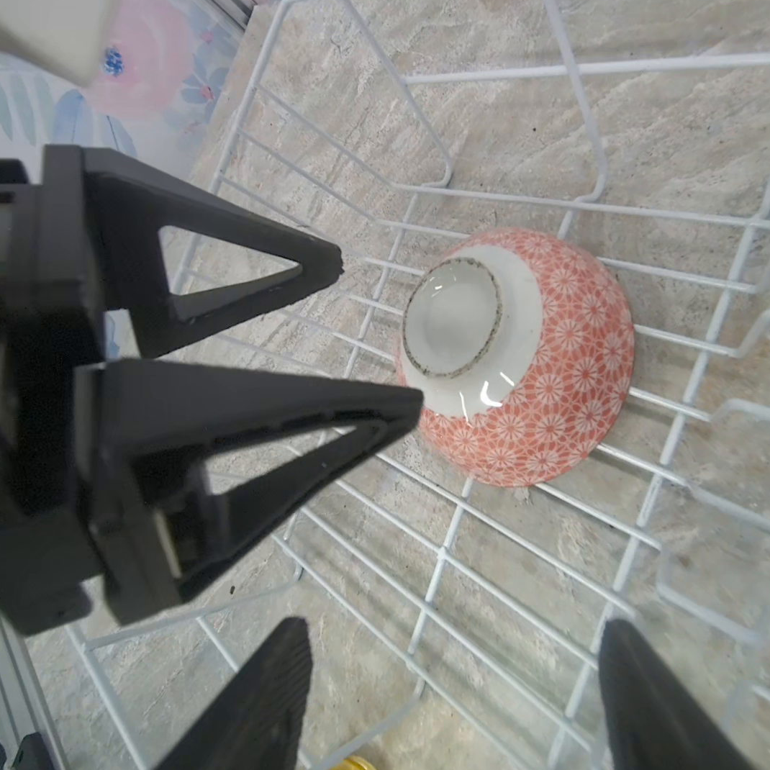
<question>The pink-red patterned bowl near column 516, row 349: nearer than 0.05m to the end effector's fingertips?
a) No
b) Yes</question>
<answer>a</answer>
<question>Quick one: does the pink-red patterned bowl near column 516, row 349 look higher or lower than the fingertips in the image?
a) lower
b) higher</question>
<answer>b</answer>
